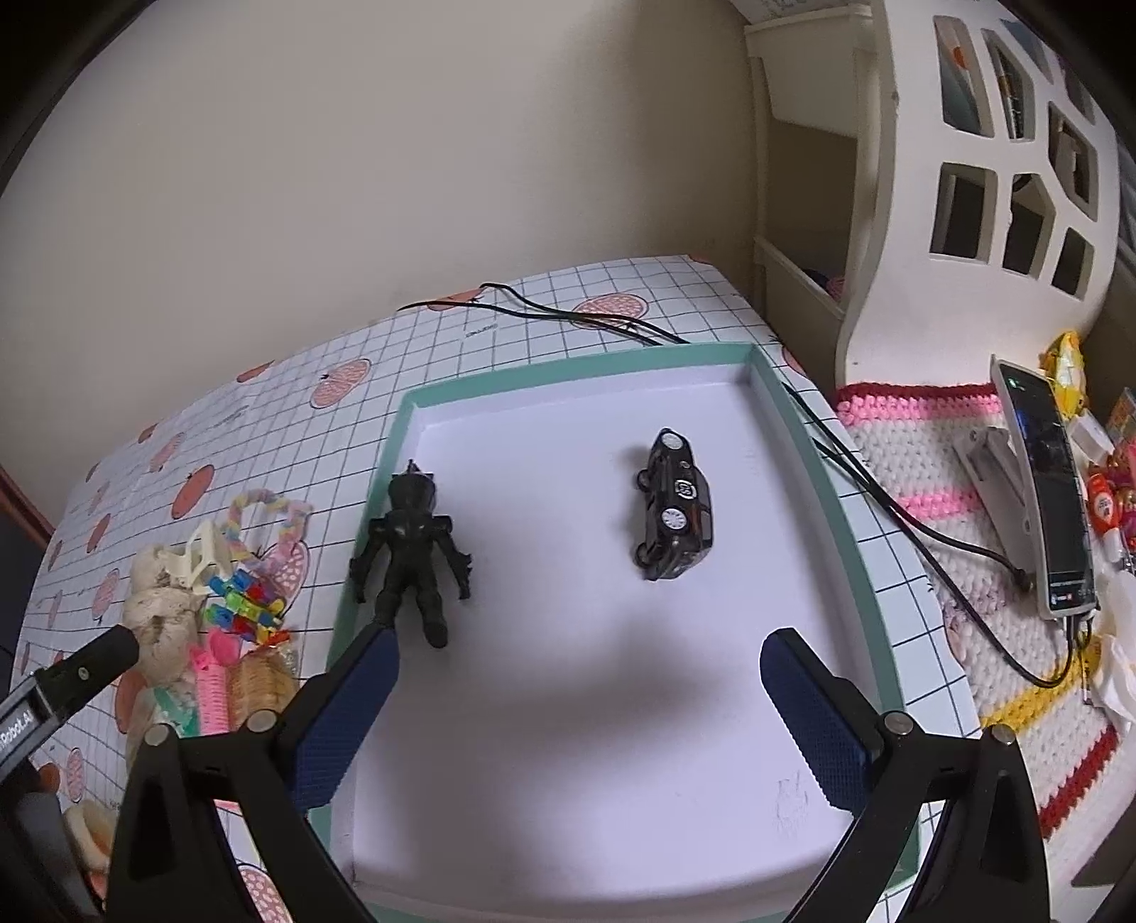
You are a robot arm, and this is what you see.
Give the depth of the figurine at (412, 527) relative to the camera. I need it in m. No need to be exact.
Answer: 0.20 metres
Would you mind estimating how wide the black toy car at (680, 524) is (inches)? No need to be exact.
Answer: 1 inch
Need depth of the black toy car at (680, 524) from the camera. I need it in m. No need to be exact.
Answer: 0.17 metres
